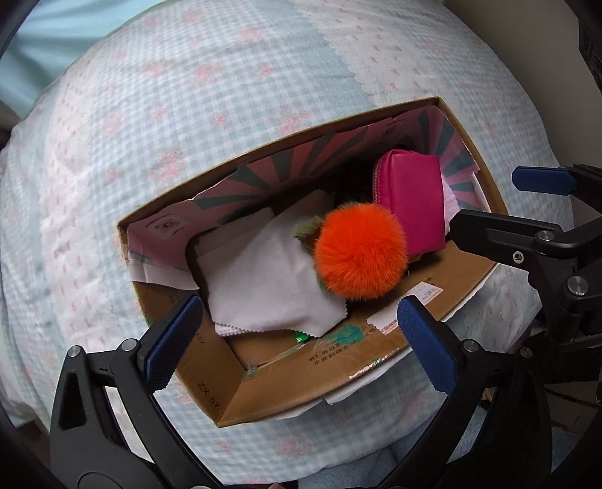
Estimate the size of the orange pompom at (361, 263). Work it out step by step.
Physical size ≈ 7.3 cm
Opposite edges: (354, 204), (366, 298)
Size in pixels = sqrt((366 - 354)^2 + (298 - 204)^2) = 95 px
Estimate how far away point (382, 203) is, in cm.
19.6
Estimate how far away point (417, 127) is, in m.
0.222
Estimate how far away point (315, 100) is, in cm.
27.1
